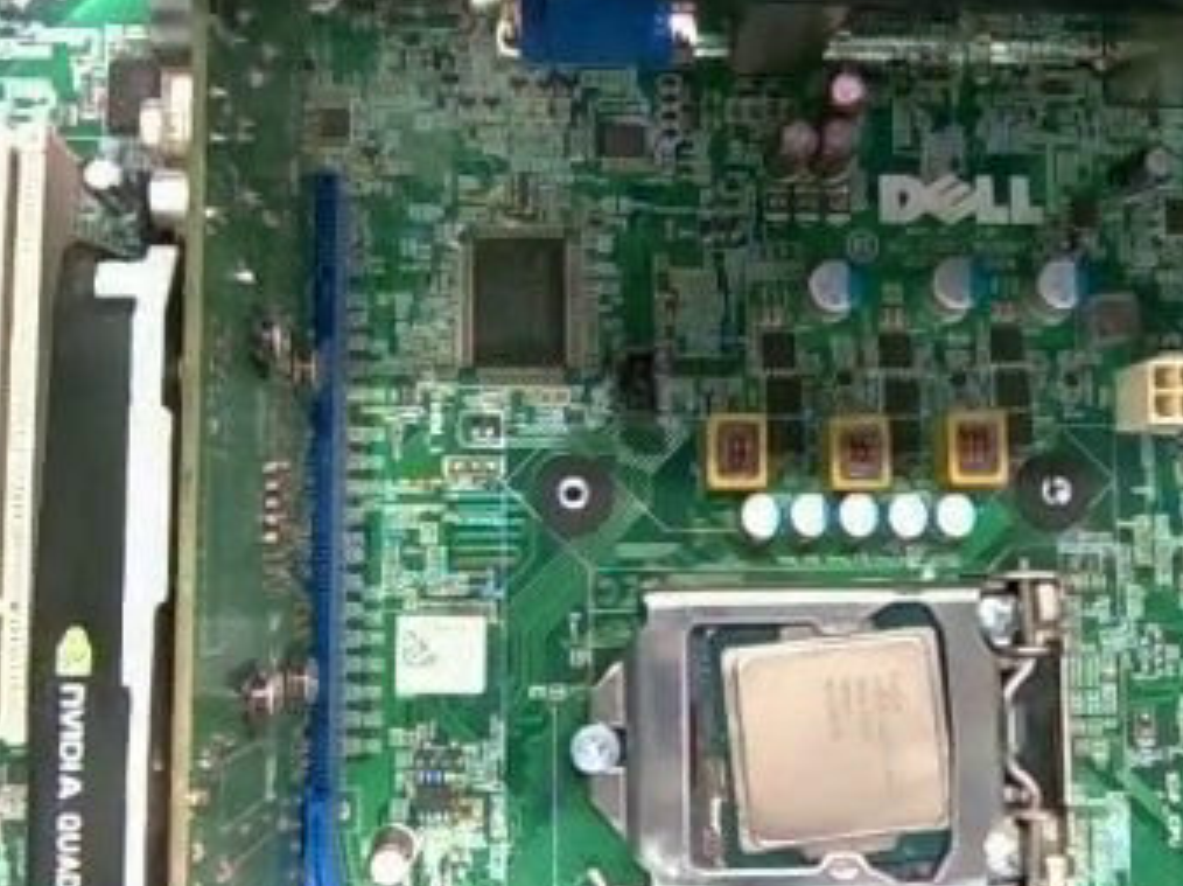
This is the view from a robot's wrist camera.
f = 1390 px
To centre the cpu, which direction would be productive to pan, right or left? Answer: right
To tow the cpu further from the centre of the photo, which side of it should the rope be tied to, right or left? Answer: right
